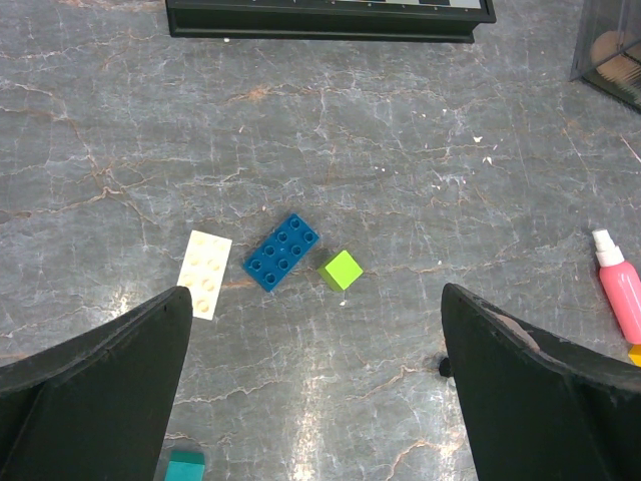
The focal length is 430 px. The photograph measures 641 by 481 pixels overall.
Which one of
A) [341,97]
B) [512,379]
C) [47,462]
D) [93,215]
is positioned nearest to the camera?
[47,462]

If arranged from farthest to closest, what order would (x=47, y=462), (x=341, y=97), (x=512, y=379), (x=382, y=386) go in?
(x=341, y=97), (x=382, y=386), (x=512, y=379), (x=47, y=462)

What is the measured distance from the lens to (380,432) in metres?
0.369

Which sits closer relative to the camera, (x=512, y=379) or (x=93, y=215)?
(x=512, y=379)

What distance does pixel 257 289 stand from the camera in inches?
14.08

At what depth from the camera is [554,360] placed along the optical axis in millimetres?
83

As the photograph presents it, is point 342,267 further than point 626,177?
No

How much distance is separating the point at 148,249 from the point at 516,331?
298 millimetres

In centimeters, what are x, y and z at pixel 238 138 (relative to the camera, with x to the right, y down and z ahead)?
(-7.1, -8.8, 37.3)

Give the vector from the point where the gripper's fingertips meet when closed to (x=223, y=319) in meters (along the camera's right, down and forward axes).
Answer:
(-0.075, 0.044, 0.197)

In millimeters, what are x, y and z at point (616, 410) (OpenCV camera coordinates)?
(43, 25, 62)

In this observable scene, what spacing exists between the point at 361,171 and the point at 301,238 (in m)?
0.090

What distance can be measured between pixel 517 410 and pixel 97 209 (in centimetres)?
32.5

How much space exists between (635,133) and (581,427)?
0.593m

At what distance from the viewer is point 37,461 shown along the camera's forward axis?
0.067m

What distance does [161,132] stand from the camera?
1.163ft

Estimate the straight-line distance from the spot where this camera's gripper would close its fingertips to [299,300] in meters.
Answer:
0.221

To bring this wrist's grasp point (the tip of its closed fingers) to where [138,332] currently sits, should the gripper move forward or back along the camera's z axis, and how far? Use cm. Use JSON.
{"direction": "back", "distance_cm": 4.5}

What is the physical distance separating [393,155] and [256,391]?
246 millimetres

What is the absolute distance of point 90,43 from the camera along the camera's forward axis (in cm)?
34.8

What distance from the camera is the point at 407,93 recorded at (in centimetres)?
43.3

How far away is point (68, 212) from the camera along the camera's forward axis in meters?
0.324

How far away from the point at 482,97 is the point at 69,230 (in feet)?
1.358

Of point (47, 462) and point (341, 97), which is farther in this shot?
point (341, 97)

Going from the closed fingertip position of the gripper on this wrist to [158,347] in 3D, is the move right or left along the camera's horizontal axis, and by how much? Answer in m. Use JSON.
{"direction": "left", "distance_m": 0.042}

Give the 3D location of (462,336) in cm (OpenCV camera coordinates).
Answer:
(4.2, 2.8, 12.8)

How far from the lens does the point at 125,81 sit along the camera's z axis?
0.352 metres
